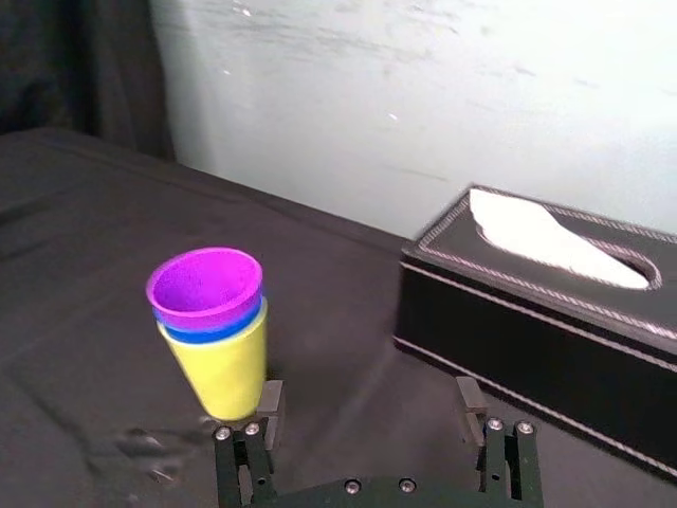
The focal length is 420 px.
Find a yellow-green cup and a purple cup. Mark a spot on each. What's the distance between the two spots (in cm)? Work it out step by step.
Yellow-green cup: pixel (226, 370), depth ≈ 24.9 cm
Purple cup: pixel (205, 285), depth ≈ 27.1 cm
Difference across the image ≈ 5.4 cm
Depth difference = 27.1 - 24.9 = 2.2 cm
Straight-line distance = √(difference across the image² + depth difference²) = √(5.4² + 2.2²) = 5.8 cm
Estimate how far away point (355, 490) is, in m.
0.119
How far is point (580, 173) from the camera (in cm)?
56.1
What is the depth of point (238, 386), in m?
0.265
